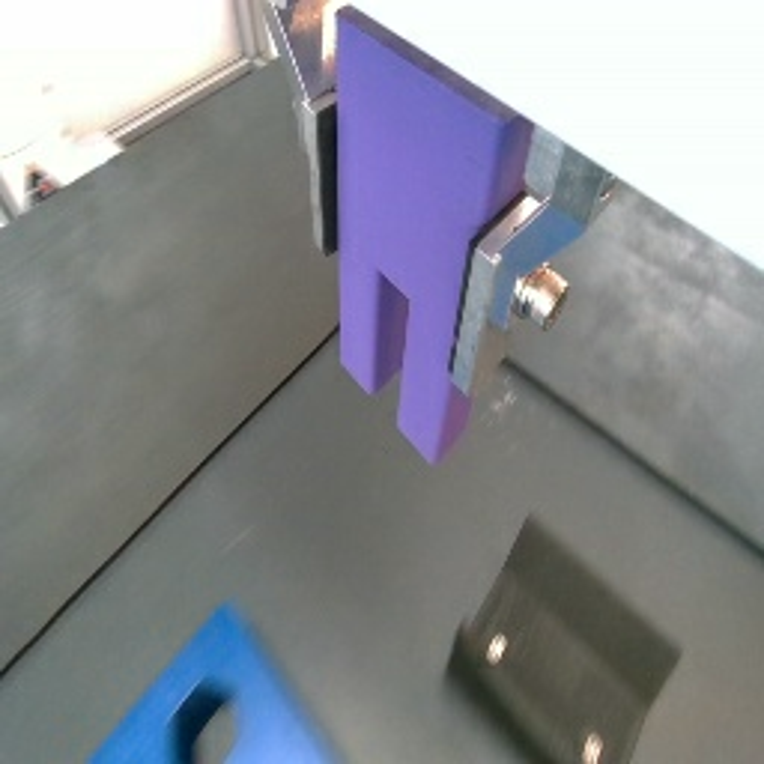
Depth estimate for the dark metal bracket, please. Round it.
14 inches
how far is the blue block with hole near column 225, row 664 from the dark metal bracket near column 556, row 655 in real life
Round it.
9 inches
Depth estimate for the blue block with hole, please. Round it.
12 inches
